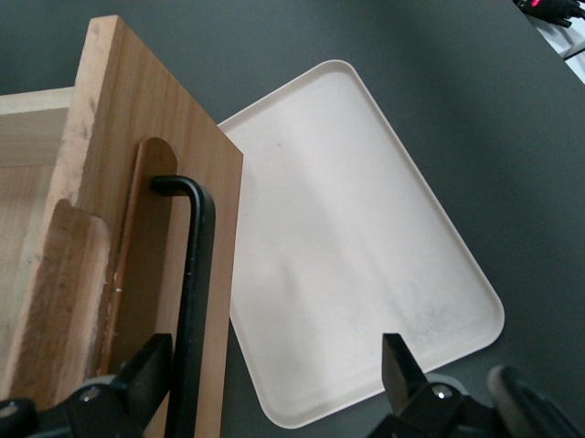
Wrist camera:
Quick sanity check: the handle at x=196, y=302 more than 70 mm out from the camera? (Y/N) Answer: Y
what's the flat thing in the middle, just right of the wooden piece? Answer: An off-white tray
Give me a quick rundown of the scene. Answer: A wooden drawer or cabinet with a black bar handle is on the left, next to an empty off-white tray with rounded corners. Both are on a dark grey surface. Black gripper fingers show along the bottom edge, and a bit of black hardware with a red light is in the top right corner.
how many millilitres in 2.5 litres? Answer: 2.5 litres is 2500 millilitres.
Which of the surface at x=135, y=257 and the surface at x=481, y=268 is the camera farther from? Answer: the surface at x=481, y=268
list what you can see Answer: A wooden drawer or cabinet with a black handle, a pale tray, black gripper fingers, a dark grey surface and a black device with a red light.
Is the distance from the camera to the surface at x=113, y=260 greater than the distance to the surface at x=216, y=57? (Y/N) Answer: N
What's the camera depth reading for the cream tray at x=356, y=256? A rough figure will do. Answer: about 403 mm
